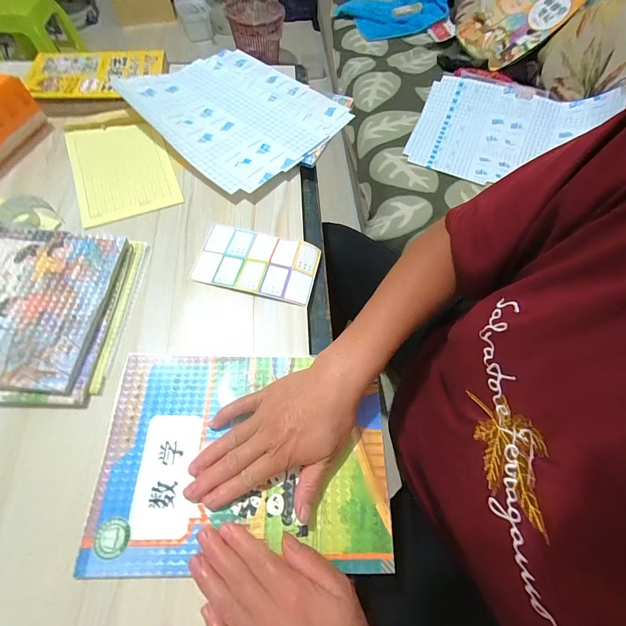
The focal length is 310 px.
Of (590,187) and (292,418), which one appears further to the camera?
(292,418)

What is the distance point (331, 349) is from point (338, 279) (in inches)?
11.51

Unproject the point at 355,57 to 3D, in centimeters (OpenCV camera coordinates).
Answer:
(12.7, -75.7, 90.4)

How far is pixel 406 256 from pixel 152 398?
0.972 ft

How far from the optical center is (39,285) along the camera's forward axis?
336 millimetres

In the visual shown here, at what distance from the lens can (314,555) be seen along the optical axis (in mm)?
247

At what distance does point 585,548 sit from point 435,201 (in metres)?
0.62

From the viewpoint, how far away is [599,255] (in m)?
0.17

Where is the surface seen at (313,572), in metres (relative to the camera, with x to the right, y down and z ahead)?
(0.000, 0.200, 0.236)

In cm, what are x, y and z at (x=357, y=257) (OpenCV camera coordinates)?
(7.9, -9.9, 54.3)

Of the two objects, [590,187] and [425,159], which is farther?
[425,159]

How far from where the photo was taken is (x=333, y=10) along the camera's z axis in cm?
105.7

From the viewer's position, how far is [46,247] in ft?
1.17

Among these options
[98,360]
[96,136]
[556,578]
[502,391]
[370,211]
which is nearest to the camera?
[556,578]

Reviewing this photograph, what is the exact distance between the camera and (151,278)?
0.37 m

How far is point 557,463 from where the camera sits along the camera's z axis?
0.18 meters

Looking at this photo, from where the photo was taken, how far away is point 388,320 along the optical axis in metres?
0.28

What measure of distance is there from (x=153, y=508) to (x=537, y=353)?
322 mm

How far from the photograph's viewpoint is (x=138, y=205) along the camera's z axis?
41.3cm

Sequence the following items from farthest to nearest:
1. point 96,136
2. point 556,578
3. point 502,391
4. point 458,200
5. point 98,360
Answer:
point 458,200, point 96,136, point 98,360, point 502,391, point 556,578

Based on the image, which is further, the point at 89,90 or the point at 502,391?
the point at 89,90

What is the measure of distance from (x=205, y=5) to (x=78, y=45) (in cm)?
70.5

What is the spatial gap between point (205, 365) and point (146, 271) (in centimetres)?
15.0
